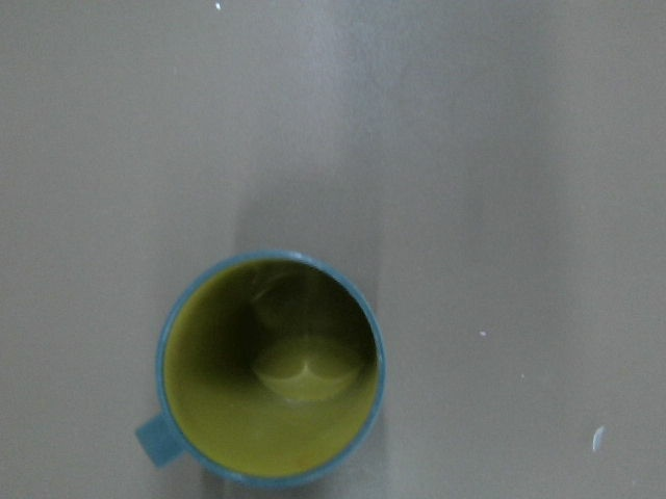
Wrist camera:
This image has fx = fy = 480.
Prompt: is the slate-blue cup located at (271,368) closer than 20 cm to the camera
Response: no

Prompt: Report the depth value at the surface at (424,476). Give it in centimeters. Leave out the unit.
Response: 25.9

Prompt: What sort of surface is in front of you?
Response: It's a smooth, plain grey surface, probably a tabletop.

Prompt: Any idea how far the surface at (439,414) is from the slate-blue cup located at (271,368)? Give it in centimeters. Leave out the unit.
Response: 9.5

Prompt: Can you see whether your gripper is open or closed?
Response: No, the gripper isn't in view.

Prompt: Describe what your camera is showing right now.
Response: I'm looking down at a blue cup with a yellow-green inside, standing on a plain grey surface with a few small pale specks.

